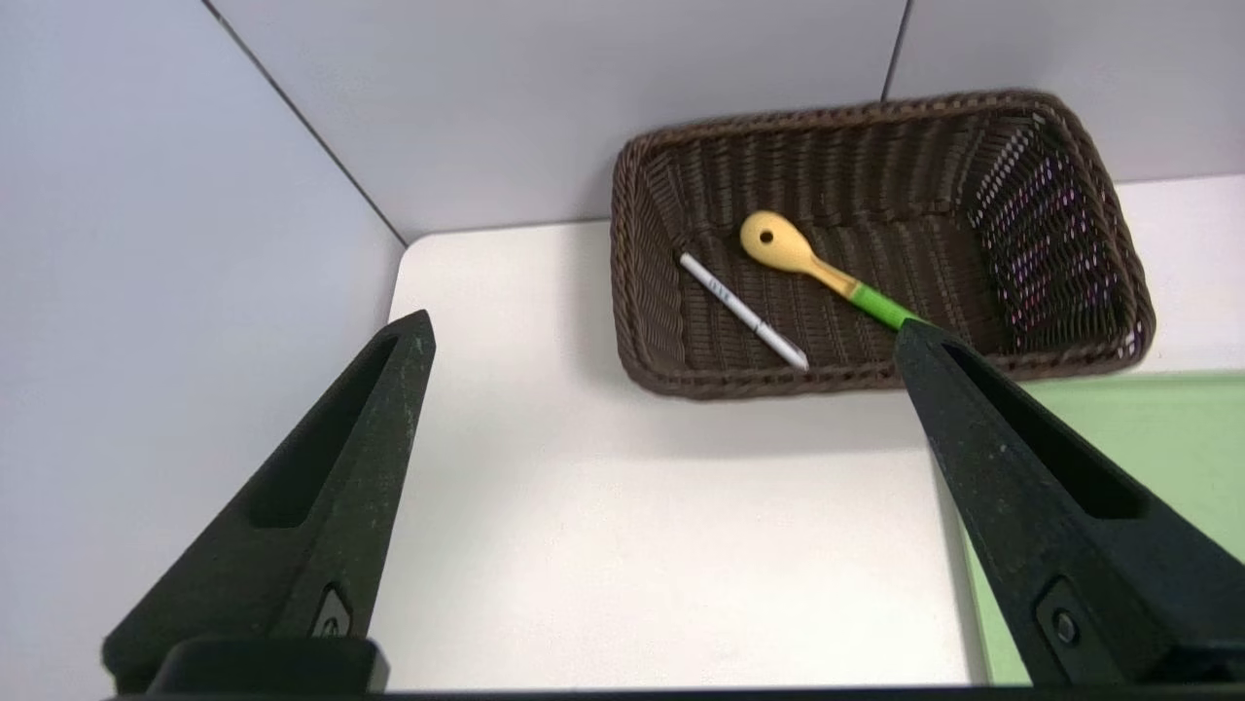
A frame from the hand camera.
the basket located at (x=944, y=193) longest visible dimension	30 cm.
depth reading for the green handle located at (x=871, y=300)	45 cm.
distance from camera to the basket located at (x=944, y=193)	47 cm.
